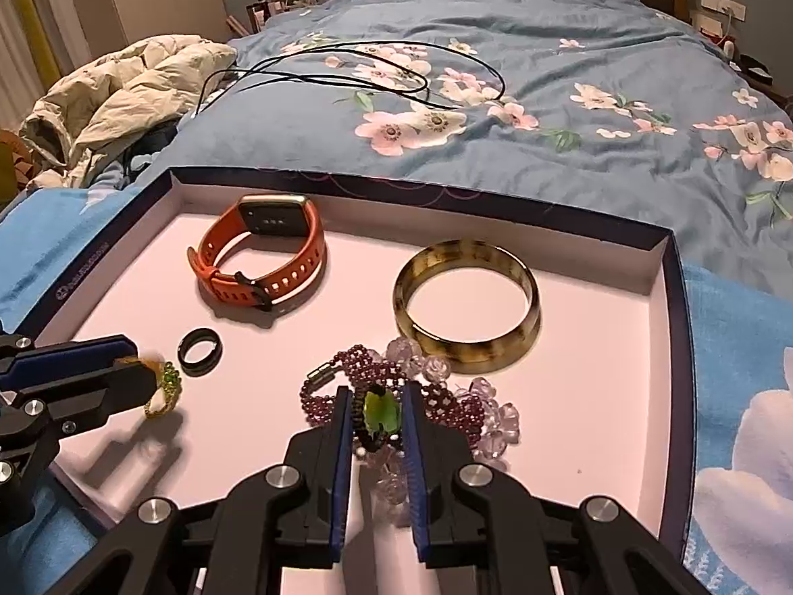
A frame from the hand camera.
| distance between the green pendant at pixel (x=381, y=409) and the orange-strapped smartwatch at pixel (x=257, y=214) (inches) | 5 |
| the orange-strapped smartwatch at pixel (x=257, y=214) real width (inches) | 3 |
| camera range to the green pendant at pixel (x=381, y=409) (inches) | 5 |
